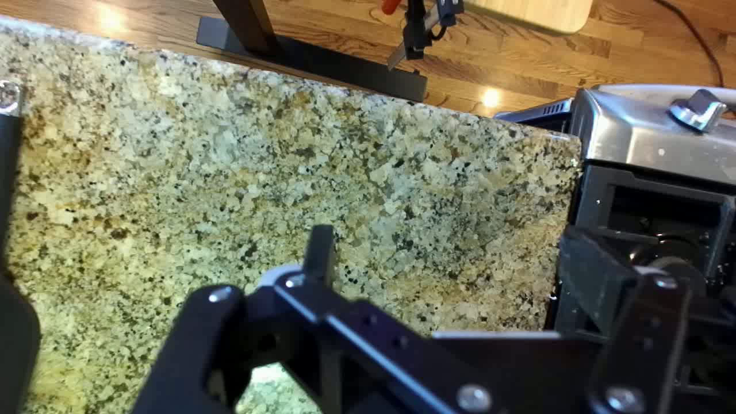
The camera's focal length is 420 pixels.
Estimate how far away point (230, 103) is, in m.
0.414
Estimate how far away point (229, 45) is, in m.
1.296
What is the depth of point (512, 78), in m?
1.469
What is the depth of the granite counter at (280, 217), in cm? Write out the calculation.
Real size ≈ 56.7 cm
Edge pixels: (12, 217), (565, 217)
Size in pixels = 565 − 12 = 553 px
Depth = focal length × real size ÷ size in pixels = 420 × 56.7 ÷ 553 = 43.1 cm
